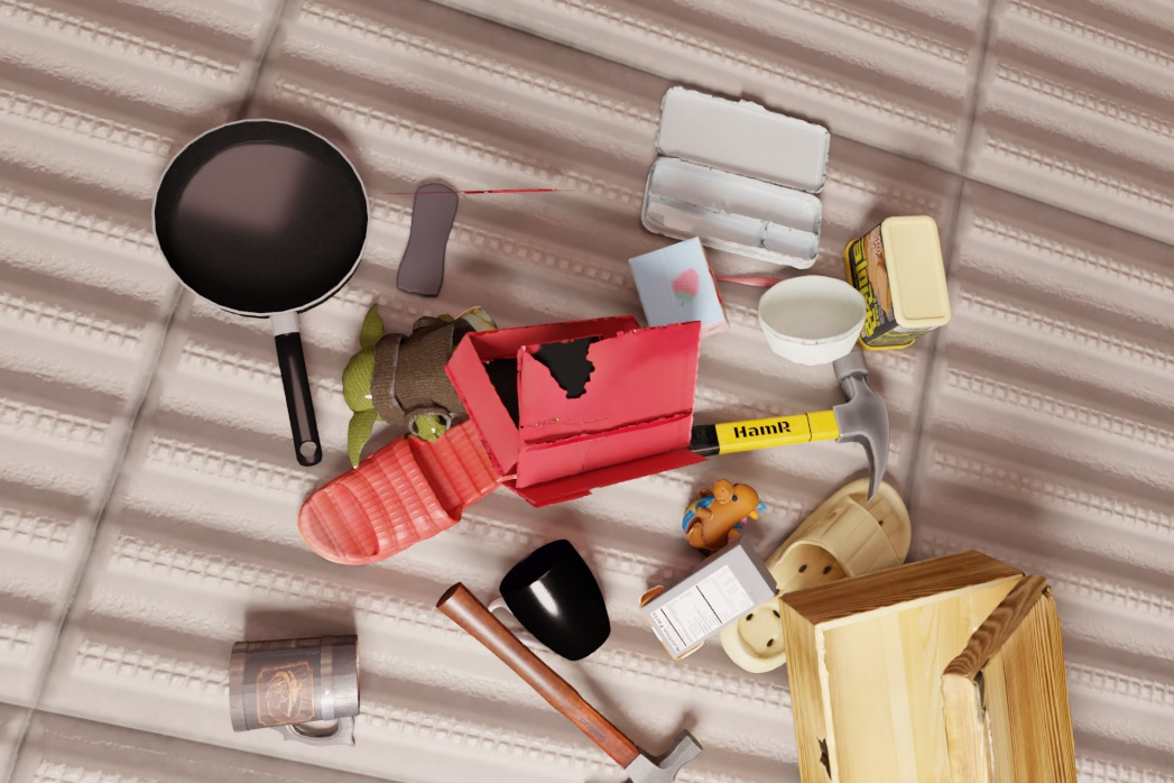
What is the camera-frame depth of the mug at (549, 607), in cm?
101.6
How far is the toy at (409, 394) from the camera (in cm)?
100.6
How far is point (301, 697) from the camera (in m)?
0.915
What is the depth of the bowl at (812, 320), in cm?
112.4
